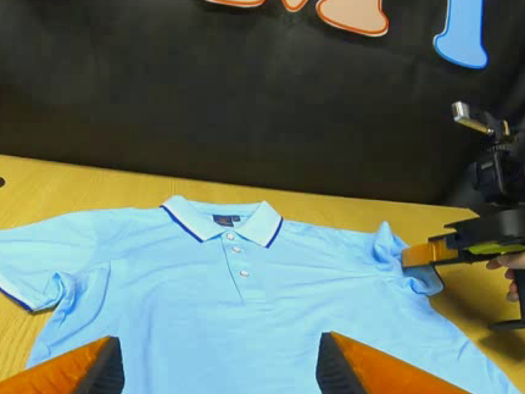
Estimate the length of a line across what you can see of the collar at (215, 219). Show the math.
Actual size ≈ 14.2 cm
Edges: (170, 215), (280, 225)
Size in pixels = sqrt((280 - 170)^2 + (225 - 215)^2) = 110 px
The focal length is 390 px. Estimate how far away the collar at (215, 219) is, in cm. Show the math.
Distance = focal length * actual size / size in pixels = 390 * 14.2 / 110 = 50.3 cm
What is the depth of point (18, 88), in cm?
54.3
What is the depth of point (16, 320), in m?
0.247
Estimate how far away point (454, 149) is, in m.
0.682
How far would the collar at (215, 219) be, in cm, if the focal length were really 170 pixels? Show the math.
Distance = focal length * actual size / size in pixels = 170 * 14.2 / 110 = 21.9 cm
